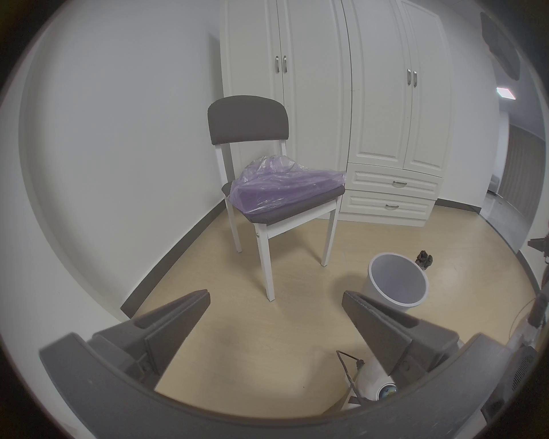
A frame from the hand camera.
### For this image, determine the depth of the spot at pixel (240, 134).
56.7 cm

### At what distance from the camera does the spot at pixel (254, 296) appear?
62.4 cm

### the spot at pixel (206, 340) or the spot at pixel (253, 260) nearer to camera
The spot at pixel (206, 340)

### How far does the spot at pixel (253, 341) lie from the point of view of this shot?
45.5 cm

